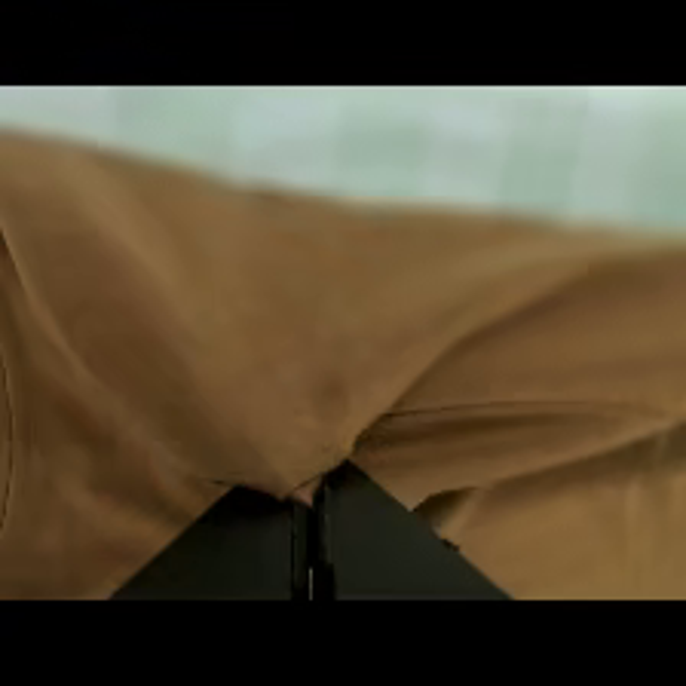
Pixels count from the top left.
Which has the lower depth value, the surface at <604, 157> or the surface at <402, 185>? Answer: The surface at <402, 185>
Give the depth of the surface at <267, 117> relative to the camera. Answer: 247 mm
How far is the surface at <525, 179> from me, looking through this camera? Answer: 305 mm
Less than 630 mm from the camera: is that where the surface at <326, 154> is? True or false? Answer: True
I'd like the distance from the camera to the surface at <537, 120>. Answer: 299 mm
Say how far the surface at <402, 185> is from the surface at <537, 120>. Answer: 68 mm
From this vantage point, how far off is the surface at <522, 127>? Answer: 296 mm
